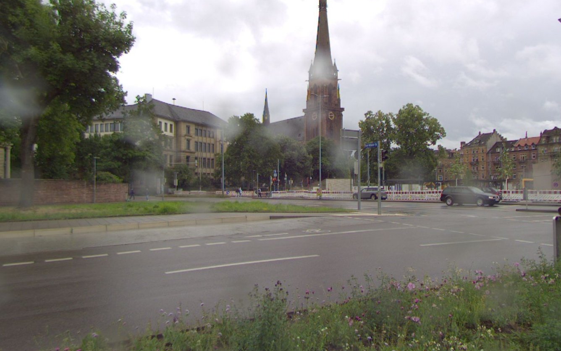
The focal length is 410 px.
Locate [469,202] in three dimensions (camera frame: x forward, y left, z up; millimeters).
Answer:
(30500, -14001, -1940)

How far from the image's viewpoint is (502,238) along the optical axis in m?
10.3

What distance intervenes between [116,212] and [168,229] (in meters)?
3.11

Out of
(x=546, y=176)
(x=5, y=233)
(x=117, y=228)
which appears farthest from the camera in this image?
(x=546, y=176)

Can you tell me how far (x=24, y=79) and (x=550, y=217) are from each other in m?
18.9

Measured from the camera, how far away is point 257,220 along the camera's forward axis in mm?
16124

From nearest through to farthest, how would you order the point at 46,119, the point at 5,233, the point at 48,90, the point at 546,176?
the point at 5,233 < the point at 48,90 < the point at 46,119 < the point at 546,176

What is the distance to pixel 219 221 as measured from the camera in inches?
604

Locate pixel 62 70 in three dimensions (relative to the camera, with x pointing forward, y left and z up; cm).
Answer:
(1789, 938, 433)

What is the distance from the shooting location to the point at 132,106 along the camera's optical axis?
213 ft

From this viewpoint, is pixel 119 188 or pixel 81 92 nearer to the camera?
pixel 81 92

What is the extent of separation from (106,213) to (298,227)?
26.5 feet

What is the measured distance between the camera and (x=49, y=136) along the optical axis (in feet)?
119

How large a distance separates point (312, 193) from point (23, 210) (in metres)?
56.0

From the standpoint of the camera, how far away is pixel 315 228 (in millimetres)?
12765

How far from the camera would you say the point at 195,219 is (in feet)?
49.1

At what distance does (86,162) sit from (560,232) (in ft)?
204

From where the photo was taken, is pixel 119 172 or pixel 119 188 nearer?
pixel 119 188

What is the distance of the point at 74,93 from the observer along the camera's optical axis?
1896 centimetres

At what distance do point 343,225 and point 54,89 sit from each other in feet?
48.1

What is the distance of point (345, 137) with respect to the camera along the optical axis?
90.7 ft

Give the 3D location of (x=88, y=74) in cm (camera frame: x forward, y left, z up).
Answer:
(1837, 850, 431)
